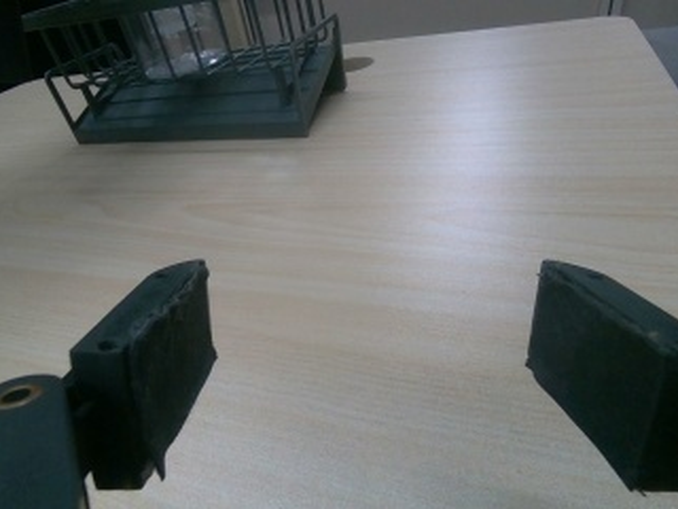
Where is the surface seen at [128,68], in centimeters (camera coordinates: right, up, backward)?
(-19.9, 17.5, -42.6)

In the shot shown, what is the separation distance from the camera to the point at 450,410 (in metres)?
0.141

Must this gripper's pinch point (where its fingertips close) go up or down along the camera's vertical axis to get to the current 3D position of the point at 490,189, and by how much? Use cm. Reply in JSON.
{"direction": "up", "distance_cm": 3.9}

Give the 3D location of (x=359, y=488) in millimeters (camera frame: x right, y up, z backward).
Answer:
(6, -65, -127)

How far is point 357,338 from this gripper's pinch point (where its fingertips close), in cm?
6.2

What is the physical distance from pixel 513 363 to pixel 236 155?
0.746 ft

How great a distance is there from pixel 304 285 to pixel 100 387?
0.453 feet

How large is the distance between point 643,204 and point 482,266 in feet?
0.263

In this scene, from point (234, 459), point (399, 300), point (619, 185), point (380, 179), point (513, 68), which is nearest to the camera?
point (234, 459)

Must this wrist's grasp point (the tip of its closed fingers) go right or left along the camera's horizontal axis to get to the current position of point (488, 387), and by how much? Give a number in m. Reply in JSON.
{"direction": "right", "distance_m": 0.041}

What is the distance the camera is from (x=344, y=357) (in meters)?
0.163

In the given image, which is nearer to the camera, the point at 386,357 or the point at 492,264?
the point at 386,357

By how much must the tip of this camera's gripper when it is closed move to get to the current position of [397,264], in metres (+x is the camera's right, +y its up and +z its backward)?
(0.019, 0.002, -0.086)

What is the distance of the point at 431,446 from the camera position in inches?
5.26

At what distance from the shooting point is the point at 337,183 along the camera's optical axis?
0.848ft

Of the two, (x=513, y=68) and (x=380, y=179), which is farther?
(x=513, y=68)

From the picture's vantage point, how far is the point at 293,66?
307 millimetres

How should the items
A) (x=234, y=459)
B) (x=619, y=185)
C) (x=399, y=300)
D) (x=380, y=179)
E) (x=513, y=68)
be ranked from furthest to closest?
(x=513, y=68) > (x=380, y=179) > (x=619, y=185) > (x=399, y=300) > (x=234, y=459)

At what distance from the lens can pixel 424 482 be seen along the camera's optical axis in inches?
4.95

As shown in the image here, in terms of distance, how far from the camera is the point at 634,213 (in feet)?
0.657

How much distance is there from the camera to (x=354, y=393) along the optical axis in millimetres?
151

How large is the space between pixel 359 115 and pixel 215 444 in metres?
0.250

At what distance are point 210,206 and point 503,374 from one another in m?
0.182

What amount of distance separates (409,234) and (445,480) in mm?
113

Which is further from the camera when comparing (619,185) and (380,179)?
(380,179)

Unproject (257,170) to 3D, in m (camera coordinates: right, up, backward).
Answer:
(-0.051, 0.053, -0.288)

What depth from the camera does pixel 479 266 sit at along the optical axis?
190 millimetres
